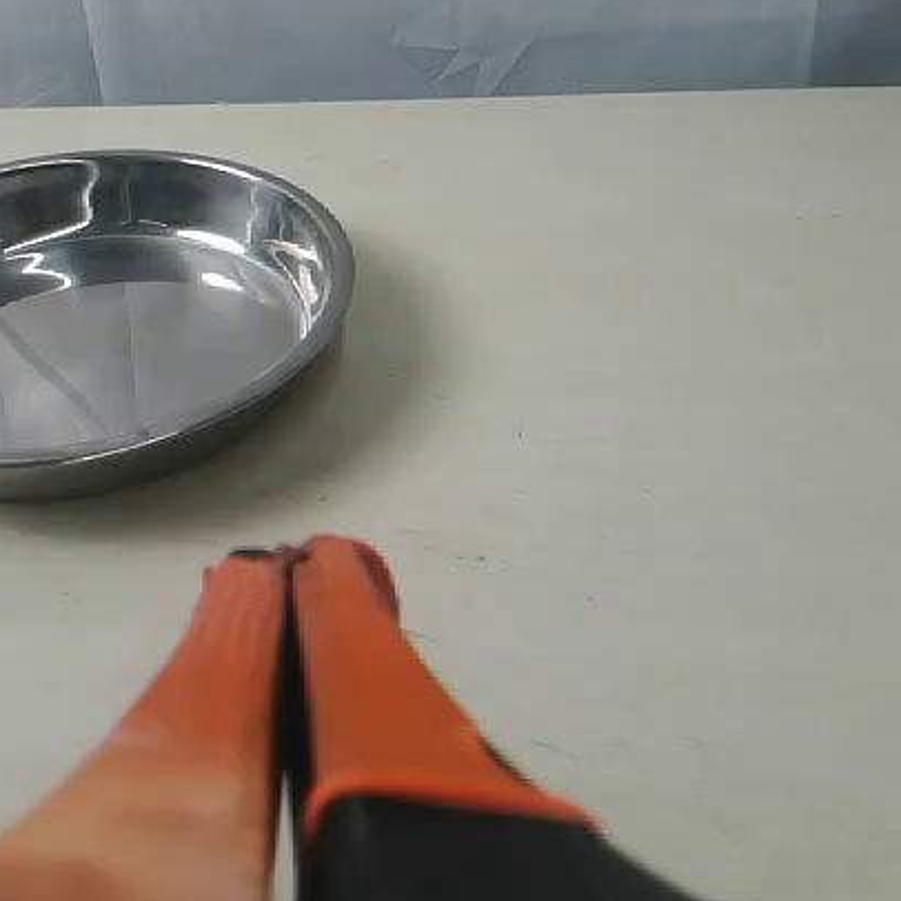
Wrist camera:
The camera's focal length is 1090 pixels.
**Question:** Relative to my fingertips, how far to the side is the bowl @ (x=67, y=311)? No need to be exact.
**Answer:** 10 cm to the left to line up with the bowl.

**Question:** Forward gap along the gripper's pointing direction between gripper tips and the bowl? No need to be exact.
**Answer:** 37 cm in the pointing direction.

